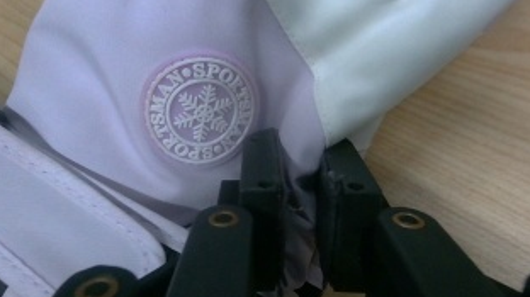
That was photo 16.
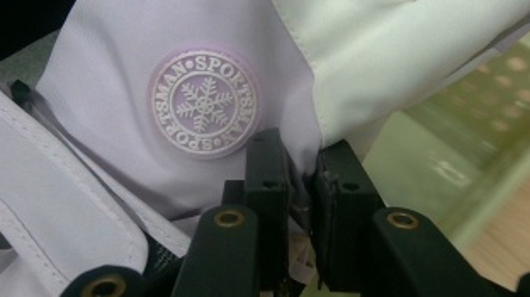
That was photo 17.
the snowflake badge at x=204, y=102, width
2.7 centimetres
